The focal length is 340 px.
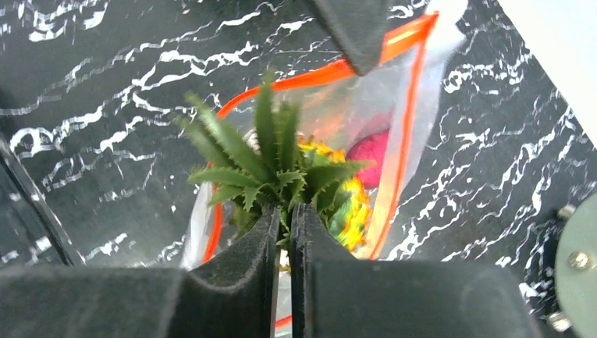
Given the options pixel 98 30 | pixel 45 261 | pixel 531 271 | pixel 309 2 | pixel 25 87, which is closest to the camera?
pixel 309 2

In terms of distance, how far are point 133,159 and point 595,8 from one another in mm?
652

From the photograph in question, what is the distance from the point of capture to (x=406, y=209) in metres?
0.436

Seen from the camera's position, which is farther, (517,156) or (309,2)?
(517,156)

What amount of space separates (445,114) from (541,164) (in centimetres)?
18.2

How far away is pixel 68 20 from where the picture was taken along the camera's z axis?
1.245ft

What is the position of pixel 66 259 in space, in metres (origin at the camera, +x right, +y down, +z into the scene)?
(-0.228, 0.089, 0.336)

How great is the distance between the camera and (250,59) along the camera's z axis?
0.424 metres

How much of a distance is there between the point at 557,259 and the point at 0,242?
0.656m

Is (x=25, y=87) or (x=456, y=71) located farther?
(x=456, y=71)

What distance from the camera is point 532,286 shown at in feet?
1.512

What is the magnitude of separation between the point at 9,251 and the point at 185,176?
0.173 meters

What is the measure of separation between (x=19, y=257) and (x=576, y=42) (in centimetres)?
77.6

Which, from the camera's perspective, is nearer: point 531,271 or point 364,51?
point 364,51

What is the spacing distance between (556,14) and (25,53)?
72.0cm

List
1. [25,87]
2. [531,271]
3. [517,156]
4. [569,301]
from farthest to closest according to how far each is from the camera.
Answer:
1. [517,156]
2. [531,271]
3. [569,301]
4. [25,87]

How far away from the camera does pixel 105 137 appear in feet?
1.198

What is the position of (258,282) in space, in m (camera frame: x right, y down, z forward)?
(-0.009, 0.025, 0.075)

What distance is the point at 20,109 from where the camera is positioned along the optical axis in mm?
351

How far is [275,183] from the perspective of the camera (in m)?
0.151

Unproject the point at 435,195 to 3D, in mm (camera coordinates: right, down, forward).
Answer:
(185, 36, 451)

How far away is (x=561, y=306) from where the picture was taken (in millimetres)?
429

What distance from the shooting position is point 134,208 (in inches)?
14.09
